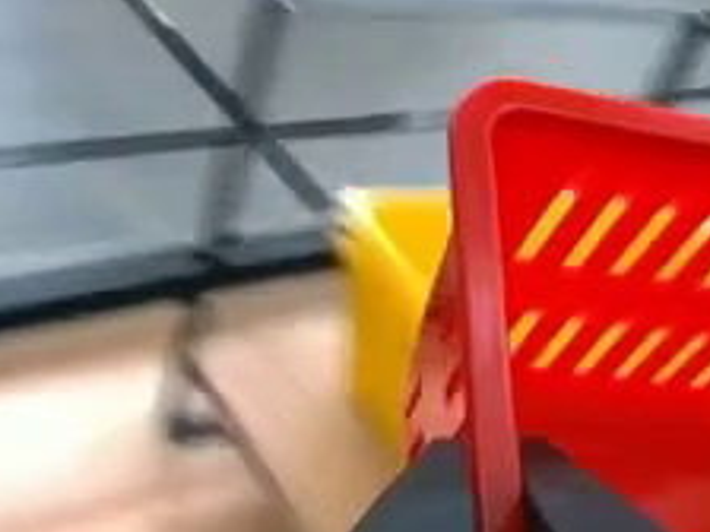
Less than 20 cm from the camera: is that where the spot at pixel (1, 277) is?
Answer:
No.
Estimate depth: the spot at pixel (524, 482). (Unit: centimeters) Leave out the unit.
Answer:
9.2
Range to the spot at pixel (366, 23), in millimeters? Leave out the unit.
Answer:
2721
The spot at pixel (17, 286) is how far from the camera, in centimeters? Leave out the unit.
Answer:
41.9
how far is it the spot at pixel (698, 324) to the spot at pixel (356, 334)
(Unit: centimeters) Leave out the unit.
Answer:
18.7
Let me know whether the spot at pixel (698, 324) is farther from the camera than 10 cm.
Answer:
Yes.
